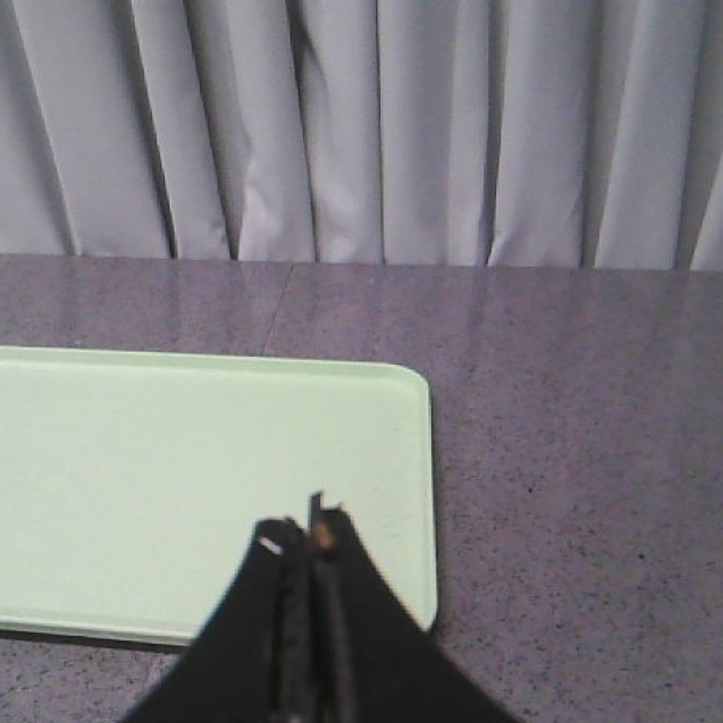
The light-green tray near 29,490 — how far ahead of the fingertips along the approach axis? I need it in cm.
30

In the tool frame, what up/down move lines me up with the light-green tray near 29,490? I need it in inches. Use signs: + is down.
6

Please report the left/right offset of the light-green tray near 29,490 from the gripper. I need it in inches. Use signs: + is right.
-6

